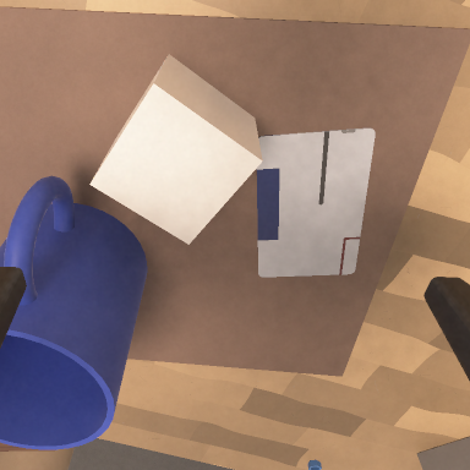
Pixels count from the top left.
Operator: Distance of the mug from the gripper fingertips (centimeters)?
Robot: 8.1
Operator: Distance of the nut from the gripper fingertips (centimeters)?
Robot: 31.6
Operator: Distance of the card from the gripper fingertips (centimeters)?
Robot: 12.0
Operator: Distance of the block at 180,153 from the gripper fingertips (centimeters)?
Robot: 6.2
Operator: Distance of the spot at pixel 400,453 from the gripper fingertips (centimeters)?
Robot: 32.6
